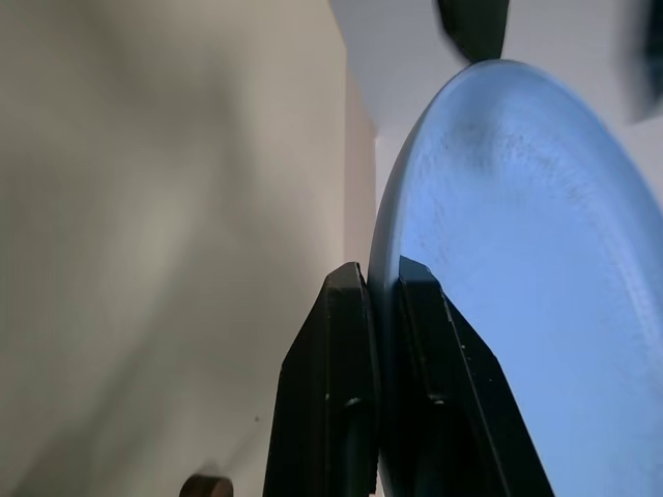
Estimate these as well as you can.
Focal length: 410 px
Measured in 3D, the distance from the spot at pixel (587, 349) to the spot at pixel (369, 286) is 0.13 m.
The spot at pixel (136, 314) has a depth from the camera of 0.20 m.
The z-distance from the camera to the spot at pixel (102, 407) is 0.18 m.
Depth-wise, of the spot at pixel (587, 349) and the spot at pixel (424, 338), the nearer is the spot at pixel (424, 338).
